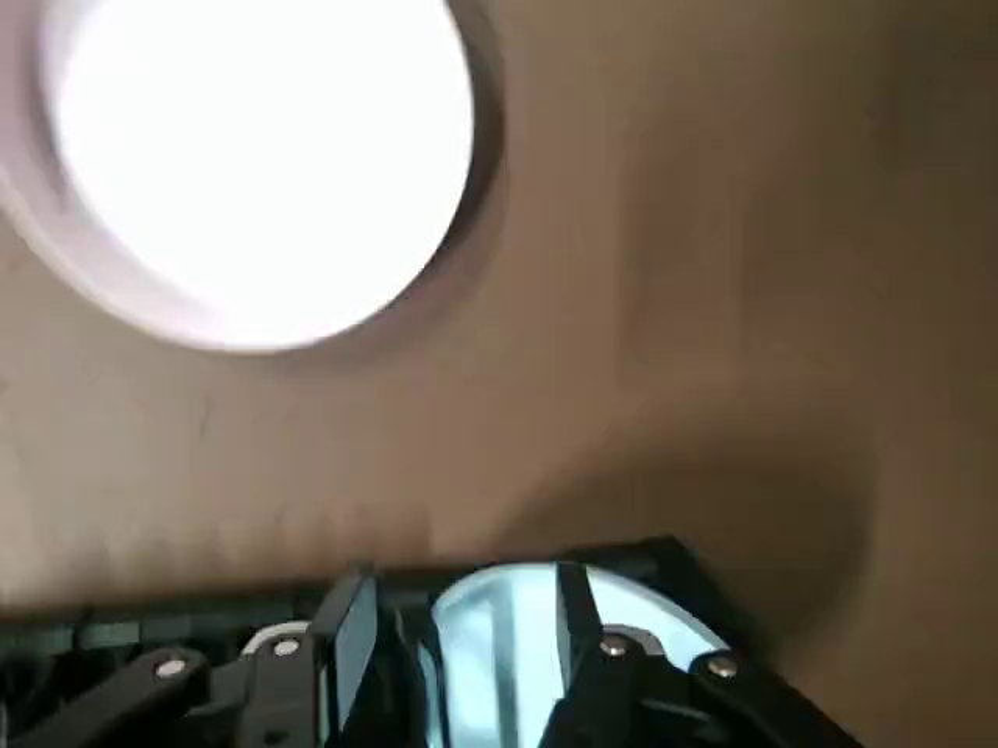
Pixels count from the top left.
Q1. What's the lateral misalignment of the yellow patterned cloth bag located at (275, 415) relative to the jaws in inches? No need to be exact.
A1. I don't see any yellow patterned cloth bag in this image.

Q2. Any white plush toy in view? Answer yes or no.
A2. no

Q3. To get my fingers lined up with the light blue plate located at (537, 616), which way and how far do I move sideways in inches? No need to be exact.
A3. right: 1 inch

